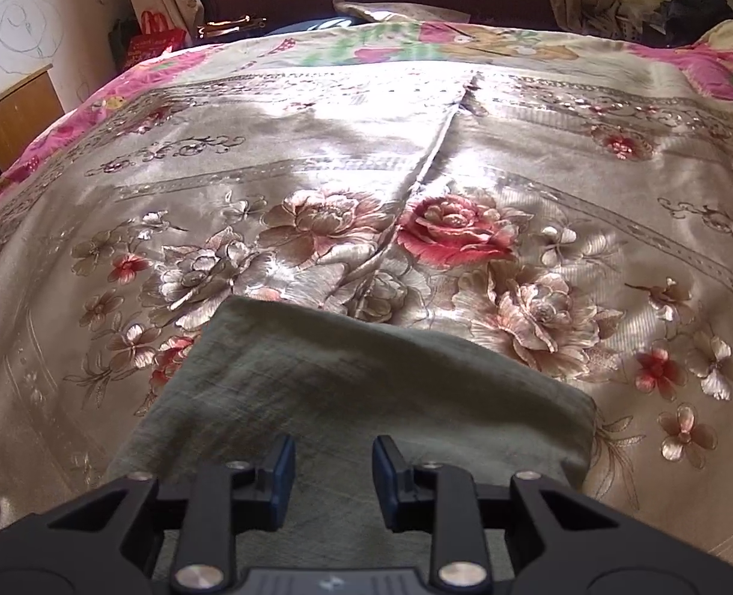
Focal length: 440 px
Does the spot at pixel (501, 149) appear closer to the camera than the spot at pixel (426, 317) in this picture? (Y/N)
N

Does the spot at pixel (329, 274) appear closer to the camera than the spot at pixel (563, 172) in this picture? (Y/N)
Y

Does the spot at pixel (402, 559) appear closer to the camera than the spot at pixel (127, 125) in this picture? (Y/N)
Y

